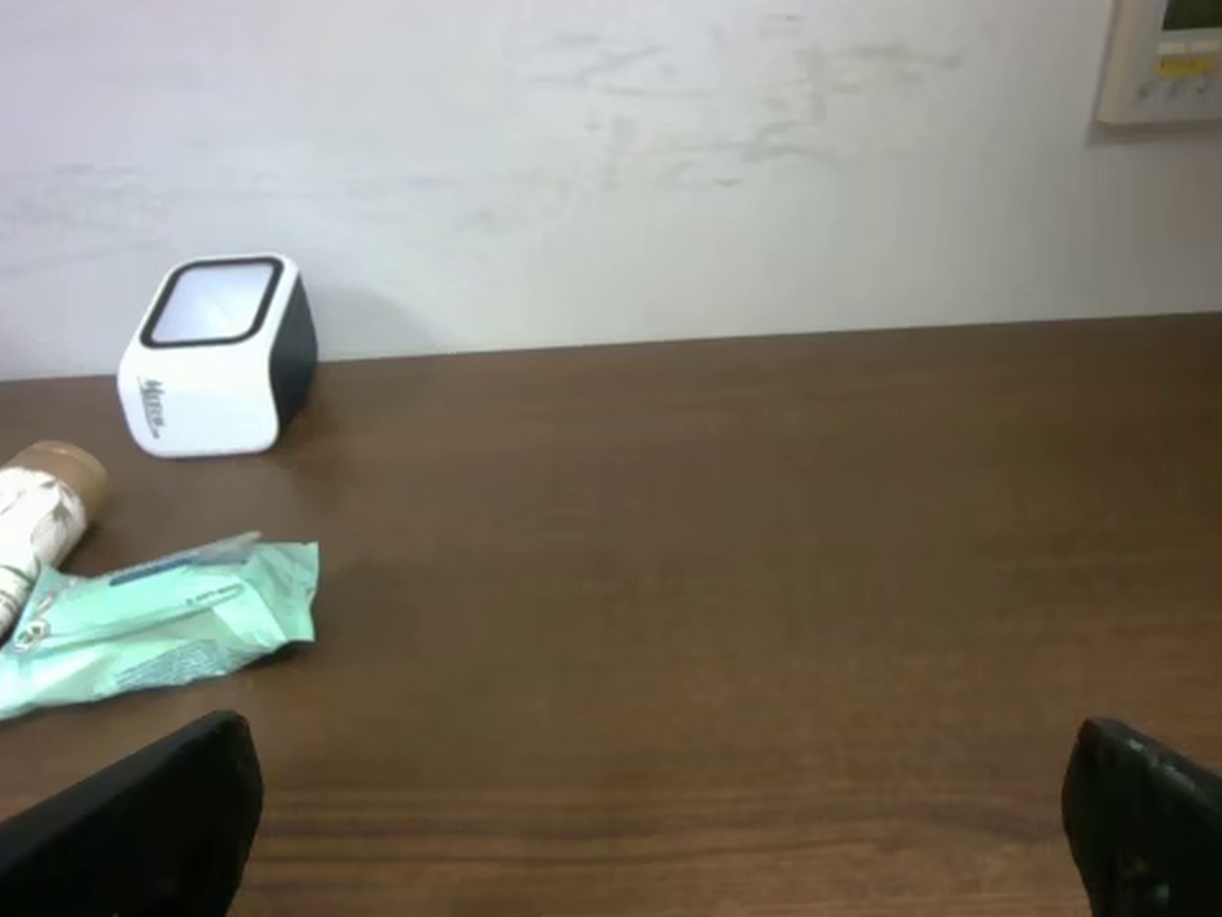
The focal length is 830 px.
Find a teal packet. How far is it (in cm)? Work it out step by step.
Position in the image: (159, 625)
Edge pixels: (1, 650), (315, 585)
Size in pixels = √((315 − 1)² + (650 − 585)²) = 321 px
Physical size ≈ 12.1 cm
Distance from the camera = focal length × physical size / size in pixels = 830 × 12.1 / 321 = 31.3 cm
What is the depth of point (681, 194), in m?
0.580
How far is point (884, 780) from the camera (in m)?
0.286
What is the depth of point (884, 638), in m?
0.347
